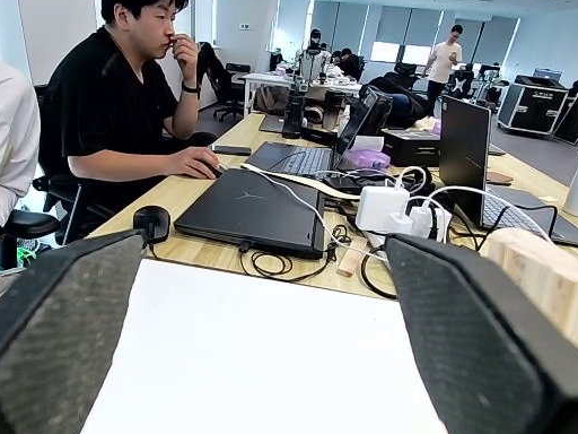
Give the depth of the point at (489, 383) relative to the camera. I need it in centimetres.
5.8 cm

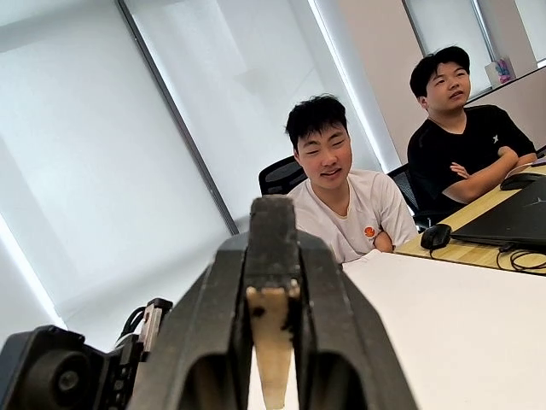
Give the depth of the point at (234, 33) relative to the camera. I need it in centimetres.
152.4 cm

